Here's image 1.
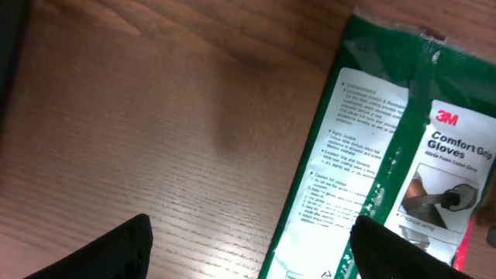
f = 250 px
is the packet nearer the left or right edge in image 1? right
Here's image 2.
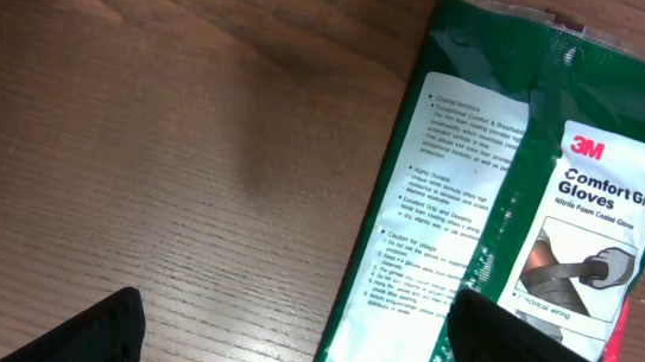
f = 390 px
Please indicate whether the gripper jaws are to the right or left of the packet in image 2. left
